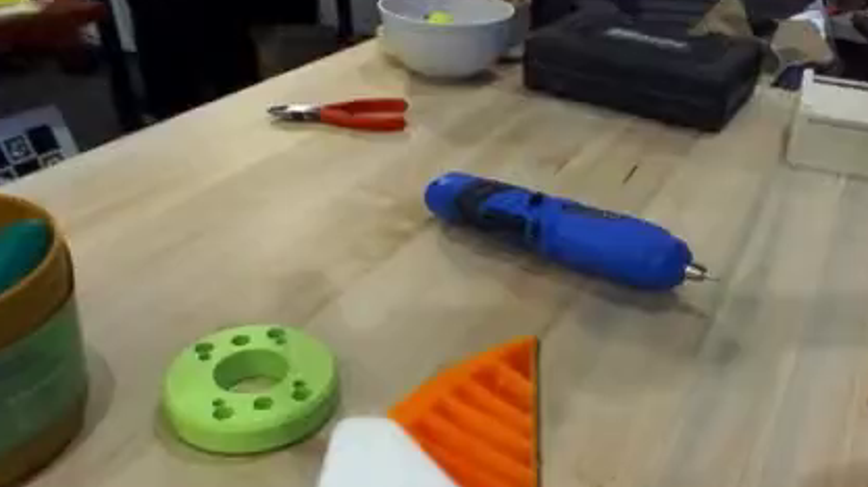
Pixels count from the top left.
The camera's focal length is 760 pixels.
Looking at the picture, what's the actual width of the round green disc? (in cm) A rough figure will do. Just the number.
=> 8
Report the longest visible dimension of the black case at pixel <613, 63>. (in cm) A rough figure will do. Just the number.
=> 25
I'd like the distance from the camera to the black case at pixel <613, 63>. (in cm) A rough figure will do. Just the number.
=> 78
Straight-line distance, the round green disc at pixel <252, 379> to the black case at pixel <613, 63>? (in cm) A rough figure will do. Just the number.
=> 53
